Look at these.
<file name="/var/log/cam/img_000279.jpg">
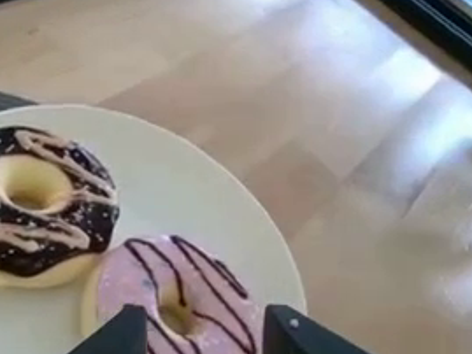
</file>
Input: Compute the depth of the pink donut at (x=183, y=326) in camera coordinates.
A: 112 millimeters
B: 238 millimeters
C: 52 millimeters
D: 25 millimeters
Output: B
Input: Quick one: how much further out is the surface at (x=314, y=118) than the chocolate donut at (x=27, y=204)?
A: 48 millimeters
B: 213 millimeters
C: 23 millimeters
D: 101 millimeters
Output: B
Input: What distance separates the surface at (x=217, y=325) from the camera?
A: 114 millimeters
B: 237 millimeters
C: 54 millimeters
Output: B
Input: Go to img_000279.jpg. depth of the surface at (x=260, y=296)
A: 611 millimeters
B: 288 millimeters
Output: B
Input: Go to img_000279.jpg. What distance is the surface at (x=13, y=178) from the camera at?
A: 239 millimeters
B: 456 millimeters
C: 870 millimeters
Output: A
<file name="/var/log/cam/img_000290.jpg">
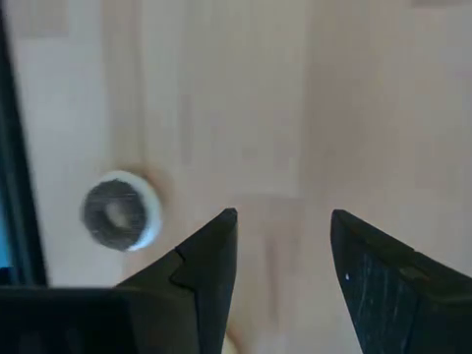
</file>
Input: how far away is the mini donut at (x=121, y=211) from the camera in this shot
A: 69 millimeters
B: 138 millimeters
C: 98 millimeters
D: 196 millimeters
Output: D
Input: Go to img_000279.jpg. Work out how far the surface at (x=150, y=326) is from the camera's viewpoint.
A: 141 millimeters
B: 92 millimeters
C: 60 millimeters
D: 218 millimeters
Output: D
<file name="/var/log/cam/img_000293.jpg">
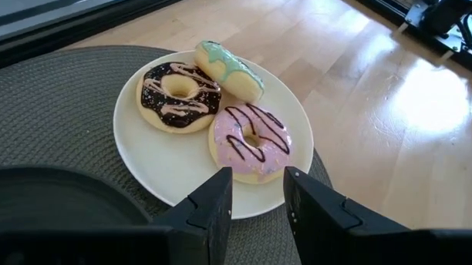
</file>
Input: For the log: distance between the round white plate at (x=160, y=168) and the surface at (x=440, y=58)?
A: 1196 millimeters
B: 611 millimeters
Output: B
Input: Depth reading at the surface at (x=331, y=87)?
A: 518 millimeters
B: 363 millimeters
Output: B
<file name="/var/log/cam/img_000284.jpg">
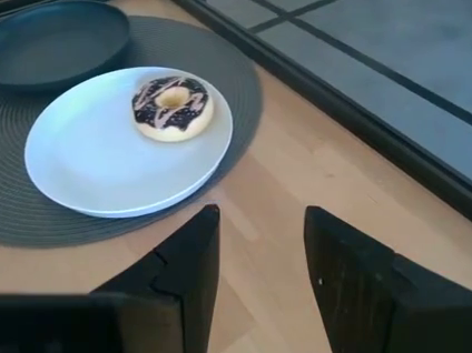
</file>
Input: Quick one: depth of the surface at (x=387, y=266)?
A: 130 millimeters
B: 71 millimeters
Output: B
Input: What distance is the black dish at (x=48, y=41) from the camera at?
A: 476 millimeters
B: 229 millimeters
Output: A
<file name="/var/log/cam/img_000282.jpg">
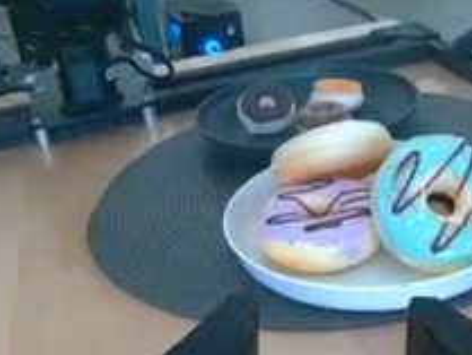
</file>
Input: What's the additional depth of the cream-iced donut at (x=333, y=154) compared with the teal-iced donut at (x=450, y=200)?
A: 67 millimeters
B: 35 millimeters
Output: A
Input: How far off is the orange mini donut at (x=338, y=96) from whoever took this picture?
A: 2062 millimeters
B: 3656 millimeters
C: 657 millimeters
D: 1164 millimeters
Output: C
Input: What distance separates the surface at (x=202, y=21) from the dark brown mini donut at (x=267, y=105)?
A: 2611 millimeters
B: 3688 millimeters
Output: A
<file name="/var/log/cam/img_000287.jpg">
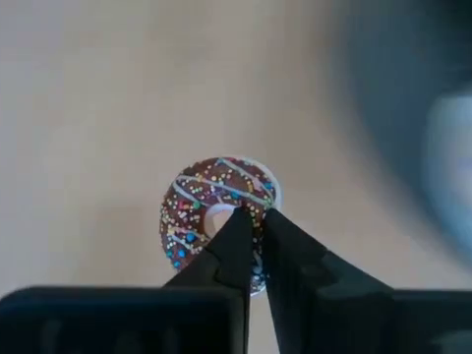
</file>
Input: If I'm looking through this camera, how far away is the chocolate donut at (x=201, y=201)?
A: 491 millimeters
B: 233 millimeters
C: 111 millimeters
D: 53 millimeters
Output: C
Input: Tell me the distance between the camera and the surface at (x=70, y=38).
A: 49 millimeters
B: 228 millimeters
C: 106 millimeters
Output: B
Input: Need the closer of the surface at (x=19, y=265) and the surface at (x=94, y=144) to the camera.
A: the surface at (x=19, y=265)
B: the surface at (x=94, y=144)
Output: A
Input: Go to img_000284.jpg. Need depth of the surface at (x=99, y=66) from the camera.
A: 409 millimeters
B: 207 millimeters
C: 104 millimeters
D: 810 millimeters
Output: A
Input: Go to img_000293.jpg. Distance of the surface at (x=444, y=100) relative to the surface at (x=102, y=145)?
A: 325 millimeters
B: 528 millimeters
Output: B
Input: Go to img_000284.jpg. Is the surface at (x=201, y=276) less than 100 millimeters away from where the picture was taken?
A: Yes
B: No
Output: A
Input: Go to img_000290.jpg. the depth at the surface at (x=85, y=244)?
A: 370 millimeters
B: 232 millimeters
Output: B
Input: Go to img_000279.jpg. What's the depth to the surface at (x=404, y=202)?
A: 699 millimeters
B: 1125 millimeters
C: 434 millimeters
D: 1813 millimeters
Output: C
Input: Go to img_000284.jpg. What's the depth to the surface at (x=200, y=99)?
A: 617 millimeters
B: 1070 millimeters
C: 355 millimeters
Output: C
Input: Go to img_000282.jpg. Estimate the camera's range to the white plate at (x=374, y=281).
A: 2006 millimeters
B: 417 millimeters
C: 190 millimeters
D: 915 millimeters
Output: B
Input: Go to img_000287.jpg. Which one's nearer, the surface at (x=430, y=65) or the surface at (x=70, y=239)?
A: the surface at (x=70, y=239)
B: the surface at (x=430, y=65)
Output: A
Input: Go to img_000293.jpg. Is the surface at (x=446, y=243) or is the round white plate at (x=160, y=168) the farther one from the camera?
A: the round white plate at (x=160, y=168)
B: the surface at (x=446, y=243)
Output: A
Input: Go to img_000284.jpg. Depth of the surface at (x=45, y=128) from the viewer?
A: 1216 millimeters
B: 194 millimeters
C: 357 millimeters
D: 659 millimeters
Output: C
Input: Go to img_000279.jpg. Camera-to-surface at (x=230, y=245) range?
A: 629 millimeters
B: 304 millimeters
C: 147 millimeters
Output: B
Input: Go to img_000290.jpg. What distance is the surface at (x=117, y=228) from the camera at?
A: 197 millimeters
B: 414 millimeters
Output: A
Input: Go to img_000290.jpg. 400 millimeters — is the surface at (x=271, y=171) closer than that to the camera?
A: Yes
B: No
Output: A
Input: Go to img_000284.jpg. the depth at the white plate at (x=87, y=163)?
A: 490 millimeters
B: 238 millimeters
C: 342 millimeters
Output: C
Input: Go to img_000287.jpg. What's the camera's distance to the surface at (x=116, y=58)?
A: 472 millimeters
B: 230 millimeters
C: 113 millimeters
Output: B
